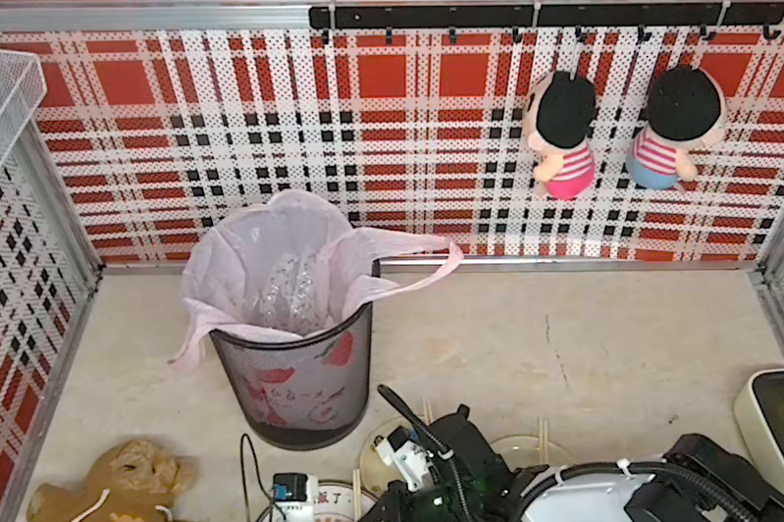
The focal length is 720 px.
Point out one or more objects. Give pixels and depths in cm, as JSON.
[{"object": "pink plastic bin liner", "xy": [284, 267], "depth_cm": 98.2}, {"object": "doll with pink dress", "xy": [561, 149], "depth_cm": 98.8}, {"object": "doll with striped shirt", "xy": [659, 157], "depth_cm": 100.6}, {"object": "black mesh trash bin", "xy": [311, 391], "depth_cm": 89.3}]
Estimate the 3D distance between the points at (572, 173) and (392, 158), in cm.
29.0
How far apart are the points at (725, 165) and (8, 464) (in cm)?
118.1
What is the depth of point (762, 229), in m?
1.22
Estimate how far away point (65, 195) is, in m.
1.15
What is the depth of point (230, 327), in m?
0.81
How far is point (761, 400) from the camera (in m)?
0.98
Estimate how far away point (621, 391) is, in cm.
108.8
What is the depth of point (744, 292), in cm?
121.4
